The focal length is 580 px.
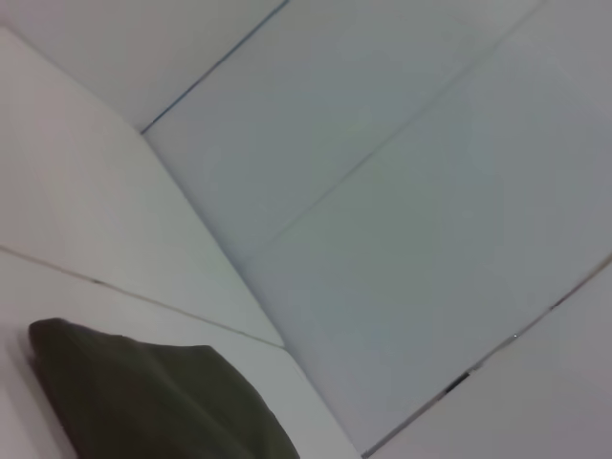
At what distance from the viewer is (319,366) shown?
36.73 inches

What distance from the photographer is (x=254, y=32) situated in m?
1.170

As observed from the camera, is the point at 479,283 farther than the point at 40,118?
Yes

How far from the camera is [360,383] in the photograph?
2.955ft

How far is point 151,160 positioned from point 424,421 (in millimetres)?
668

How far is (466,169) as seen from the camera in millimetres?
938

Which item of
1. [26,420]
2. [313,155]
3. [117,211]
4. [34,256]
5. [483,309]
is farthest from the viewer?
[313,155]

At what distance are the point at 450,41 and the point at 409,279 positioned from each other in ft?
1.393

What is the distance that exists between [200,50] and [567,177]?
0.702 m

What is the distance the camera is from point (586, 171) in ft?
2.857

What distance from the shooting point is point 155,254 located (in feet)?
2.362

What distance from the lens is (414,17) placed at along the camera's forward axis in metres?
1.052

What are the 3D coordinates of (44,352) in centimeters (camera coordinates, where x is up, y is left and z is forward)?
(-7.4, 15.8, 36.6)

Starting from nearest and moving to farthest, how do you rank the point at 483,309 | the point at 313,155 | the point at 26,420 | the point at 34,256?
the point at 26,420
the point at 34,256
the point at 483,309
the point at 313,155

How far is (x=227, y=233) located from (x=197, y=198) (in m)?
0.103

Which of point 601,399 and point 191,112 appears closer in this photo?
point 601,399

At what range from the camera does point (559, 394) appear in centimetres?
80.0

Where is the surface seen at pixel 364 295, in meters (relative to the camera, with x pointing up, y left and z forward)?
(-0.100, -0.106, 0.941)

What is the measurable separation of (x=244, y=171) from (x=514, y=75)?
49.6cm

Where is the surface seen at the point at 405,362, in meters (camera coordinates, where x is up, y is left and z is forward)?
(-0.196, -0.162, 0.885)

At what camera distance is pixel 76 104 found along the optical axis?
0.934 m

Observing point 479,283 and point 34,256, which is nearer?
point 34,256

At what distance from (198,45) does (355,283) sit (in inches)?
21.95
